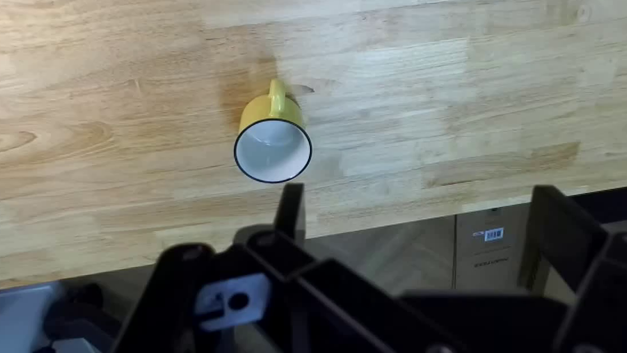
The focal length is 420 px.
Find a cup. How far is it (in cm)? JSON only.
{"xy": [273, 149], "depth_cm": 58.4}
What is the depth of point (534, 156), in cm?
70.5
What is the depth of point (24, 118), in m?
0.54
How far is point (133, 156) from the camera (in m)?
0.59
